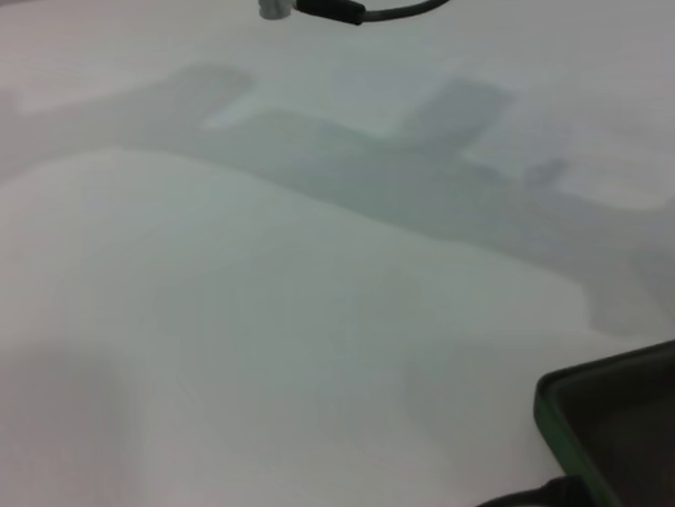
Q: Is point (x=272, y=64) nearer to the camera than point (x=290, y=132), or the other way round?
(A) point (x=290, y=132)
(B) point (x=272, y=64)
A: (A)
Q: Depth to point (x=422, y=292), please.
(A) 0.308 m
(B) 0.677 m
A: (A)
Q: Need the camera-distance difference: point (x=334, y=180) minus point (x=45, y=327).
(A) 0.041 m
(B) 0.105 m
(C) 0.065 m
(D) 0.025 m
A: (C)
Q: Depth of point (x=82, y=79) from the viewer?
(A) 0.228 m
(B) 0.975 m
(C) 2.017 m
(D) 0.471 m
A: (D)
